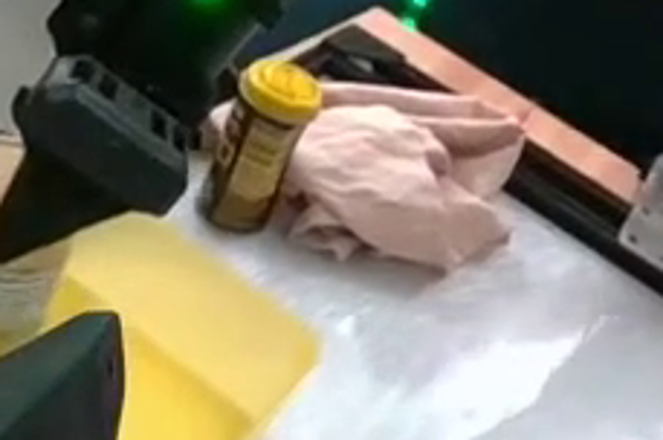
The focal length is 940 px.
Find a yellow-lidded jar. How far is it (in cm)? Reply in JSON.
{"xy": [279, 91], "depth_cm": 55.3}
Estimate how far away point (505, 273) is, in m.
0.685
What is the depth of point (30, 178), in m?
0.339
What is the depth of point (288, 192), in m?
0.624
